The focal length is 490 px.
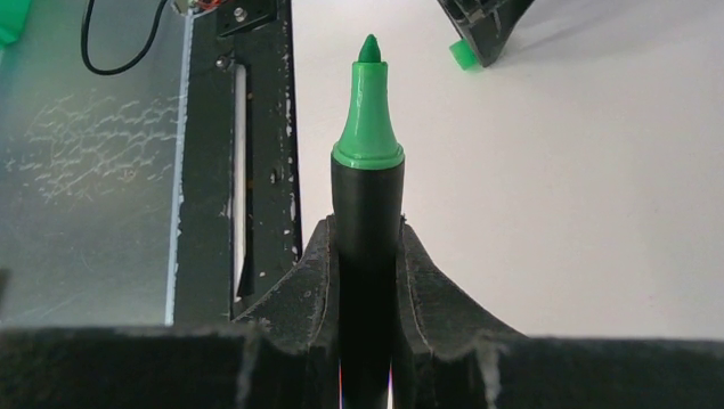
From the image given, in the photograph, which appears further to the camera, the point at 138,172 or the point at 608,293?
the point at 138,172

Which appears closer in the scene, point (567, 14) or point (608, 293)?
point (608, 293)

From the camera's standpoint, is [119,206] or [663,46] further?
[119,206]

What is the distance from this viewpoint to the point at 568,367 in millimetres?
33

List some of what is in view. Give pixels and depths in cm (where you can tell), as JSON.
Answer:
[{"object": "black marker", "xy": [368, 199], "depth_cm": 10.4}, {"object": "nib", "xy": [371, 48]}]

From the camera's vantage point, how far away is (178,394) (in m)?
0.03

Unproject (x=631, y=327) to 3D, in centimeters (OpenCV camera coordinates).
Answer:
(15.8, 7.2, 28.7)

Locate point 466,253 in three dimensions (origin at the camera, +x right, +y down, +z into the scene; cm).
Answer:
(7.3, 3.3, 34.0)

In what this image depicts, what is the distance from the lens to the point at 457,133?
0.37m

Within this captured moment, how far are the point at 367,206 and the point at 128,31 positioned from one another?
0.60 metres

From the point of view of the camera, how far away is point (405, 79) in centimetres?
40.6

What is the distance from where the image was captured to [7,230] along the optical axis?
0.55 m

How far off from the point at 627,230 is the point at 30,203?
59.1cm

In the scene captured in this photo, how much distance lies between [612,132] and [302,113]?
0.830 ft

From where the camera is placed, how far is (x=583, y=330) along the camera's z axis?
0.972 ft

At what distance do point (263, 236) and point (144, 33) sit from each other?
1.079 ft

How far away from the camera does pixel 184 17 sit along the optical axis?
0.55 meters

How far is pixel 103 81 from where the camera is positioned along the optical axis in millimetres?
575
